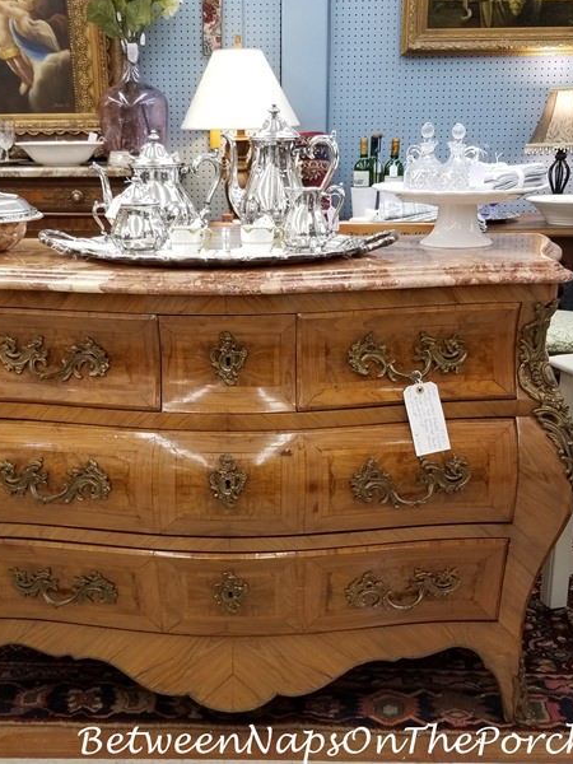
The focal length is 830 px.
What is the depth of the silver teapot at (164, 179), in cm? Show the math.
Edge pixels: (92, 167), (220, 167)
Physical size ≈ 32.0 cm
Size in the image = 220 - 92 = 128 px
Distance = focal length * physical size / size in the image = 830 * 32.0 / 128 = 207.5 cm
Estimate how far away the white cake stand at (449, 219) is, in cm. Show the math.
Edge pixels: (376, 184), (535, 191)
Physical size ≈ 40.1 cm
Size in the image = sqrt((535 - 376)^2 + (191 - 184)^2) = 159 px
Distance = focal length * physical size / size in the image = 830 * 40.1 / 159 = 209.3 cm
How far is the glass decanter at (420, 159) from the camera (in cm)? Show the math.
Edge pixels: (430, 122), (418, 189)
Physical size ≈ 16.8 cm
Size in the image = sqrt((430 - 418)^2 + (189 - 122)^2) = 68 px
Distance = focal length * physical size / size in the image = 830 * 16.8 / 68 = 205.1 cm
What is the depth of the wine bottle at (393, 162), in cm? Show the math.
Edge pixels: (397, 137), (392, 178)
Physical size ≈ 21.2 cm
Size in the image = sqrt((397 - 392)^2 + (178 - 137)^2) = 41 px
Distance = focal length * physical size / size in the image = 830 * 21.2 / 41 = 429.2 cm
